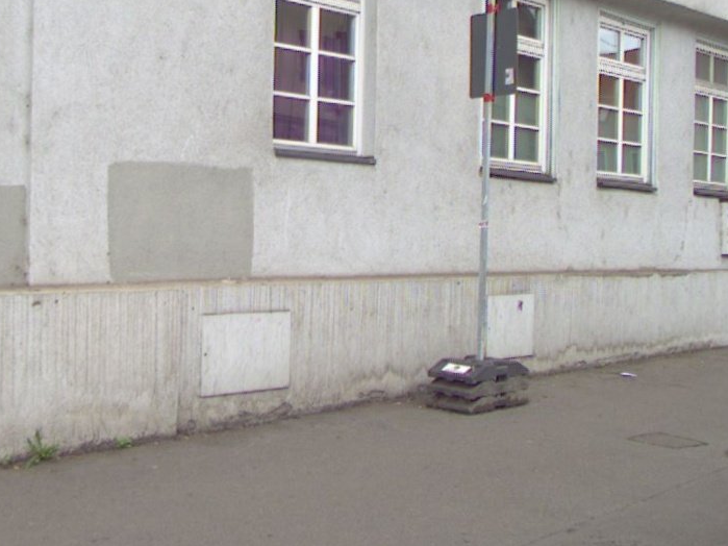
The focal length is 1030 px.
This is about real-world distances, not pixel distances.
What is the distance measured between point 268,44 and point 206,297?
5.92 feet

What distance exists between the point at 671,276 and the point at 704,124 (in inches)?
81.9

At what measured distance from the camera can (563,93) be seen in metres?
10.1

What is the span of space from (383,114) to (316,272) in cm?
140

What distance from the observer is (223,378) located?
680cm

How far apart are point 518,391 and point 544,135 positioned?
9.32ft

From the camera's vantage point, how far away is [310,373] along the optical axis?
7457 millimetres

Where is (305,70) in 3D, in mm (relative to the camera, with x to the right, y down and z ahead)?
(-458, -1500, 7926)

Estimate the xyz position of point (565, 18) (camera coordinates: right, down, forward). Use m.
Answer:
(1.84, -2.32, 10.11)

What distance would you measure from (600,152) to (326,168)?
3.92 m

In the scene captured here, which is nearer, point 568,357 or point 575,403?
point 575,403

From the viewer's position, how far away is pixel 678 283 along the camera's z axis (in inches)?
460

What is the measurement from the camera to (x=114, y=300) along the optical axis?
608cm

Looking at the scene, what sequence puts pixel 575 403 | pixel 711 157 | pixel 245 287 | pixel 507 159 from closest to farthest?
pixel 245 287 < pixel 575 403 < pixel 507 159 < pixel 711 157

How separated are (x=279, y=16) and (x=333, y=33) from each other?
1.99 feet

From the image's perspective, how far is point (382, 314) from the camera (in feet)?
26.4

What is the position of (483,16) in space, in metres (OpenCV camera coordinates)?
(0.90, -1.91, 8.18)

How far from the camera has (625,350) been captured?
1086cm

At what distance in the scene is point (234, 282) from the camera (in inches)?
270

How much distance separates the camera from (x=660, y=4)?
37.3 feet

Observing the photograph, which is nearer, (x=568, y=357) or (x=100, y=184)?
(x=100, y=184)

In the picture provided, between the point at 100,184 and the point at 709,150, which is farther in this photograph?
the point at 709,150

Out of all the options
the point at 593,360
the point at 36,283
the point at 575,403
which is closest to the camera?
the point at 36,283
